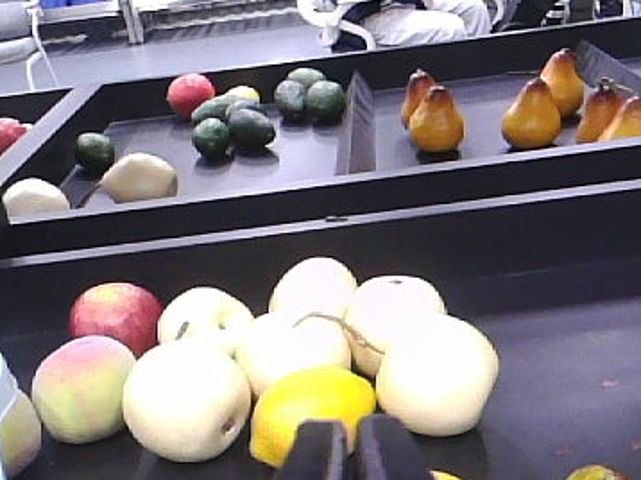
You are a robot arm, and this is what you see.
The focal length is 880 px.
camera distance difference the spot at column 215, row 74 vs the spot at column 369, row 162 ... 1.3 ft.
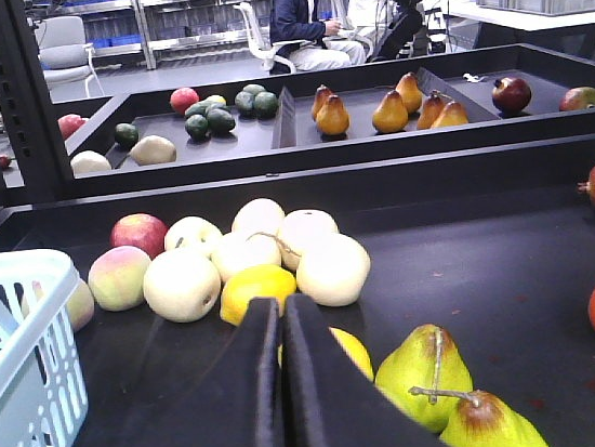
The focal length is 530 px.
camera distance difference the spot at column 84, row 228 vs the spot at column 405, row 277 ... 0.5 ft.
